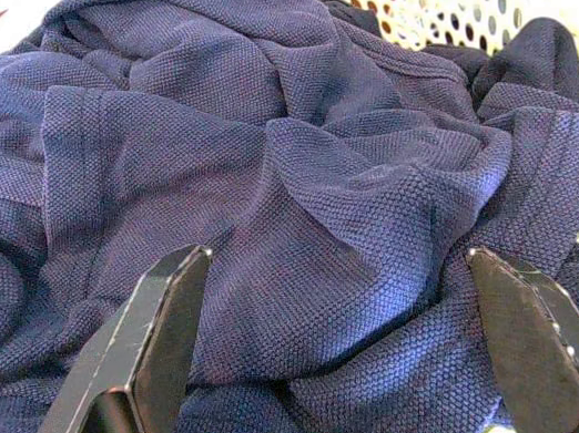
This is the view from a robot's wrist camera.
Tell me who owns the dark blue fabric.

Can't tell from the photo.

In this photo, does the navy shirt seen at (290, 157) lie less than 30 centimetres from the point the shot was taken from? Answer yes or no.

Yes

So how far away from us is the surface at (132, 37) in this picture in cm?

17.1 centimetres

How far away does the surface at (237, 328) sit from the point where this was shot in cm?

11.4 centimetres

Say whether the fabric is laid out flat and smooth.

No, it is crumpled and folded.

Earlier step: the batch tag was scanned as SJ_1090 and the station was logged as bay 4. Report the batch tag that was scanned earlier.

The batch tag was scanned as SJ_1090.

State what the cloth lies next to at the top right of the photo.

The cloth is next to a pale surface full of holes.

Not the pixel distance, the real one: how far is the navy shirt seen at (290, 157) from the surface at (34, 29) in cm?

14.1 centimetres

